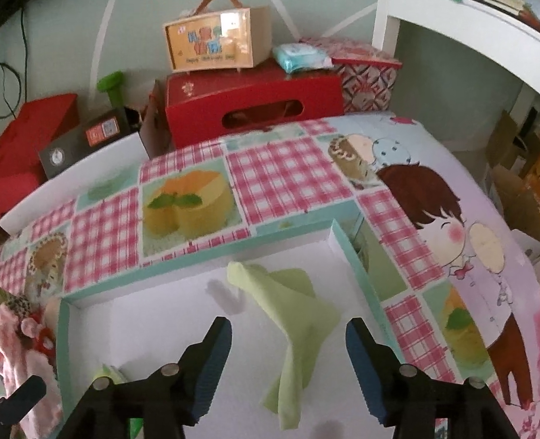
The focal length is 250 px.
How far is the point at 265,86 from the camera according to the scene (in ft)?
1.292

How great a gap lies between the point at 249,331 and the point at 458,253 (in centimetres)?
22.5

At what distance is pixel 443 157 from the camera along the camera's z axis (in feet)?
0.990

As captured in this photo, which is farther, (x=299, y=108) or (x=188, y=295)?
(x=299, y=108)

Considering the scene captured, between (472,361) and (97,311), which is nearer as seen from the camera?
(472,361)

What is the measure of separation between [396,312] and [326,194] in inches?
5.65

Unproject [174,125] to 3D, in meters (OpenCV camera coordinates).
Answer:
(-0.162, -0.163, 0.377)

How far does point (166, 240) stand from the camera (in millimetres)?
244

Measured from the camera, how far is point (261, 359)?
16.7 centimetres

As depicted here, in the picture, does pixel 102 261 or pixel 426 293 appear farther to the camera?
pixel 102 261

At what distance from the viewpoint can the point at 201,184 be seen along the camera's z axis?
0.948 feet

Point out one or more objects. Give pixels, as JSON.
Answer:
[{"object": "packet", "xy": [111, 374]}]

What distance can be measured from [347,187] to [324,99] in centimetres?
25.2

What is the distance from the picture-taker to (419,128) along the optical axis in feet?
1.173

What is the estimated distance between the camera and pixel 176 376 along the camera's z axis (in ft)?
0.216

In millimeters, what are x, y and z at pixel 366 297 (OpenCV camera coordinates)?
(75, 60, 176)

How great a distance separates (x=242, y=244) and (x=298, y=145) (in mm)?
178

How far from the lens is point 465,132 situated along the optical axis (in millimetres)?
949
